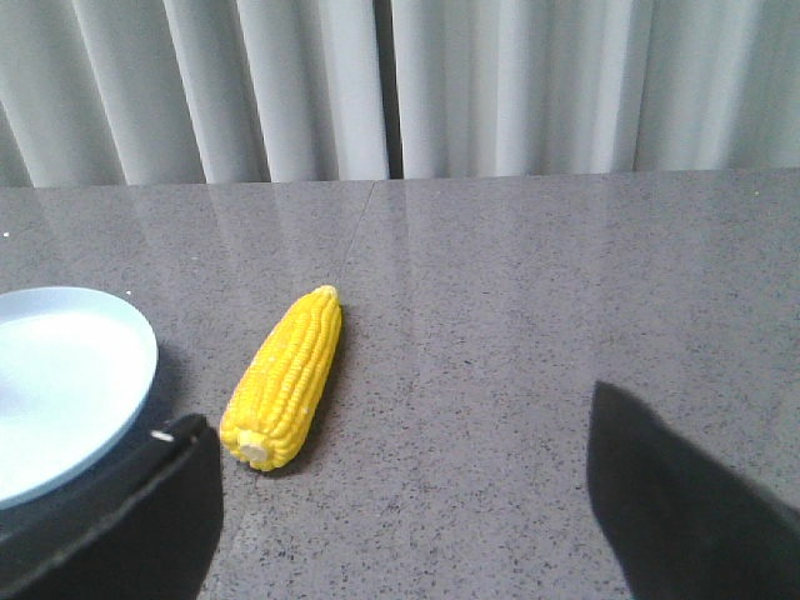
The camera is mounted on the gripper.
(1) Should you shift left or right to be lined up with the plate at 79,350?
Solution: Left
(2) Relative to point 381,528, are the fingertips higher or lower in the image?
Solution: Higher
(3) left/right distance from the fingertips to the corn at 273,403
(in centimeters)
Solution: Left: 7.6 cm
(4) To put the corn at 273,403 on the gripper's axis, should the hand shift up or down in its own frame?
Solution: Down
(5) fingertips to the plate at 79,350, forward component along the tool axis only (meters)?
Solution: Approximately 0.332 m
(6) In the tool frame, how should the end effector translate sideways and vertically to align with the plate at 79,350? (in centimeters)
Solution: Left: 25.1 cm, then down: 14.5 cm
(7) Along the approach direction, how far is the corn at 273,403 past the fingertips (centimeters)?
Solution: Approximately 21.4 cm
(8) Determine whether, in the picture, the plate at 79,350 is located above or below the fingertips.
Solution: Above
